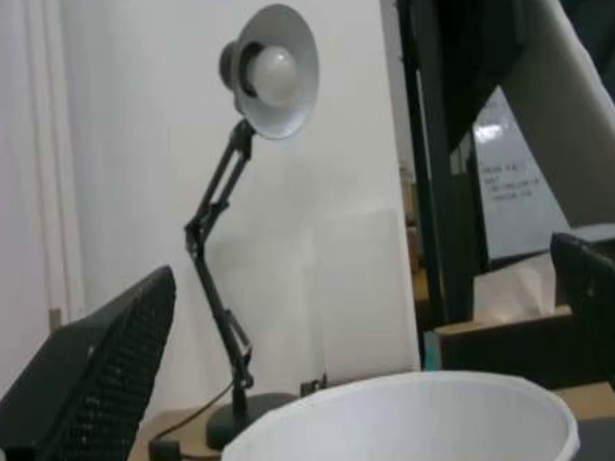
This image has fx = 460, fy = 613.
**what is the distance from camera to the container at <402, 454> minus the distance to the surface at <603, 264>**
12.1 inches.

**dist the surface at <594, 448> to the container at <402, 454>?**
8.2 inches.

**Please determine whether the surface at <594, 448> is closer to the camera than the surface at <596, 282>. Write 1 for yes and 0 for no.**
0

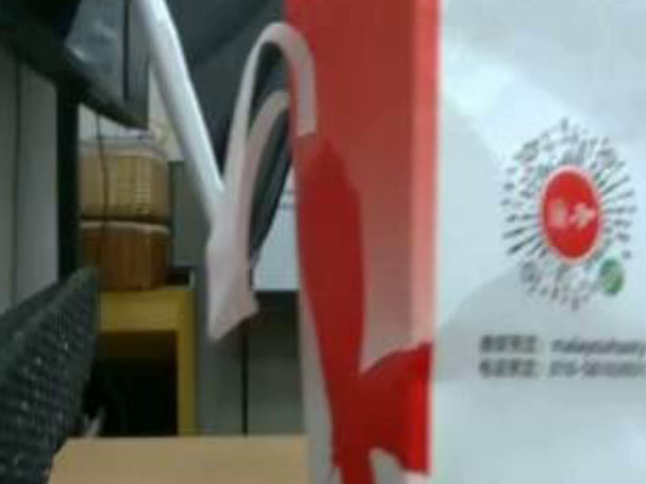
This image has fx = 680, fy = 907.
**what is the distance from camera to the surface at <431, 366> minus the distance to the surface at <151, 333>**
-85.1 inches.

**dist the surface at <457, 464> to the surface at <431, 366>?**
1.1 inches.

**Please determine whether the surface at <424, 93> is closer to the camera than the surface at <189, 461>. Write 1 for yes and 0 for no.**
1

